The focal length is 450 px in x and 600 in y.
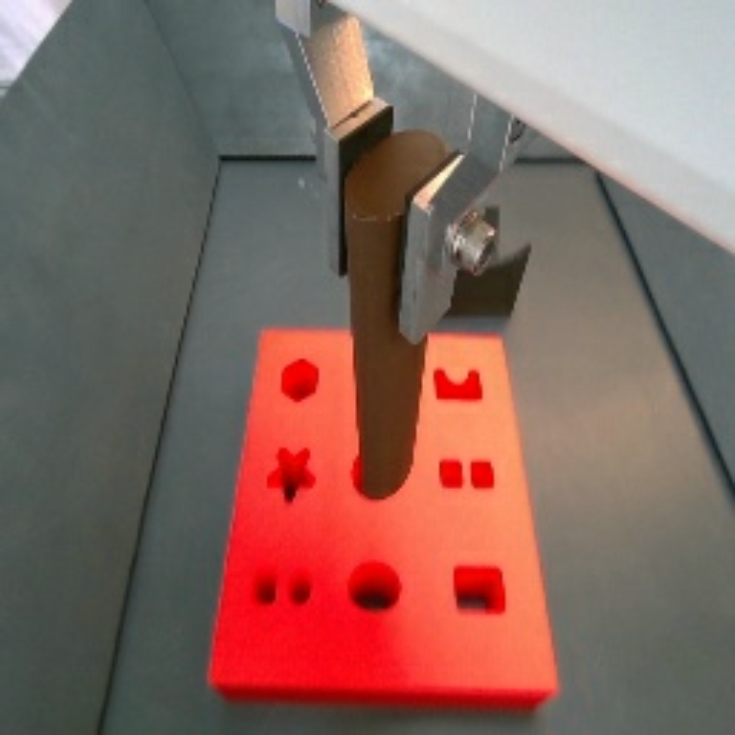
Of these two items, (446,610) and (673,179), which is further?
(446,610)

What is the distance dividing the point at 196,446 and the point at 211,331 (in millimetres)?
109

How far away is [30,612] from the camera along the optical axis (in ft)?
1.00

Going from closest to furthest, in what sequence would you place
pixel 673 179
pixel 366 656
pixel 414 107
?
pixel 673 179
pixel 366 656
pixel 414 107

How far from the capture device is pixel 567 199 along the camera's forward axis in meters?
0.61

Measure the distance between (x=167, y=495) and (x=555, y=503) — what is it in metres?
0.35

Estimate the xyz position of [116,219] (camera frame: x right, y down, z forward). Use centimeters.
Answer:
(-25.0, -11.7, 45.9)

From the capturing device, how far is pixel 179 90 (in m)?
0.60

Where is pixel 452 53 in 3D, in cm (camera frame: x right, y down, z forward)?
(1.6, -4.1, 7.6)

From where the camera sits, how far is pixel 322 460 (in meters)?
0.36

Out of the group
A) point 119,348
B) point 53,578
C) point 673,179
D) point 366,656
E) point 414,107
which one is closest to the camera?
point 673,179

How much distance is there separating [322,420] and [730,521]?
36.7 centimetres

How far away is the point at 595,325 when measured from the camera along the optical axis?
50.1cm

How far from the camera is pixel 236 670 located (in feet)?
0.96

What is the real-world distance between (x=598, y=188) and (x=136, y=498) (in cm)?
63.6

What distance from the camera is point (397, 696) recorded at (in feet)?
1.00

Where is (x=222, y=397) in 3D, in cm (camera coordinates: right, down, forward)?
(-13.7, 2.0, 45.2)

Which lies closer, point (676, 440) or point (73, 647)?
point (73, 647)

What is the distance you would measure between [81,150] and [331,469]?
1.165 feet

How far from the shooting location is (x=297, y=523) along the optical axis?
1.114 ft

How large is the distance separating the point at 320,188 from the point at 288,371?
0.28 metres

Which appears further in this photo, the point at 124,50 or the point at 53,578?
the point at 124,50

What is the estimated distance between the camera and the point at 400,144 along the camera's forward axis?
13.3 centimetres
